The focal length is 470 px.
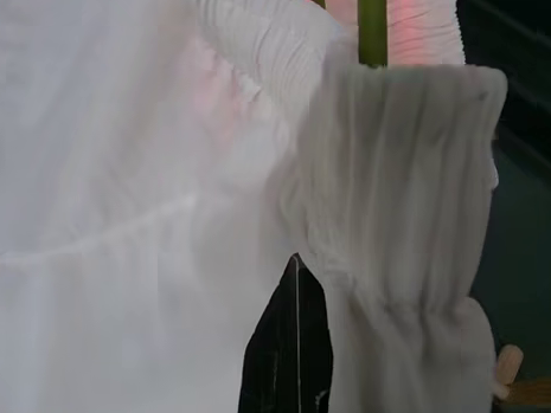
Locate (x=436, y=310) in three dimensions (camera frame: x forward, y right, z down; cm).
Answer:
(6.2, 2.2, 1.4)

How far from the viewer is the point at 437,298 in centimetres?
6.2

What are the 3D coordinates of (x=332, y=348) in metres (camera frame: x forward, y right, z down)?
(0.064, 0.008, 0.020)

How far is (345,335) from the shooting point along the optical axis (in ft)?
0.207

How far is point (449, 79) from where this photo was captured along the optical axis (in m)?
0.065

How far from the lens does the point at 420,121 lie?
0.207ft

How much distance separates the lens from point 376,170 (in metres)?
0.063

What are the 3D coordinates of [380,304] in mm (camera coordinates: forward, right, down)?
(63, 14, 13)

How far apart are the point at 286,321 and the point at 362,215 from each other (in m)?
0.019

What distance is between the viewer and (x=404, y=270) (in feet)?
0.202

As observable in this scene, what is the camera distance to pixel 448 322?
61 millimetres

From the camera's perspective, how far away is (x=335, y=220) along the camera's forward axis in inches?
2.72

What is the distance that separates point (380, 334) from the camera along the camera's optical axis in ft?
0.203
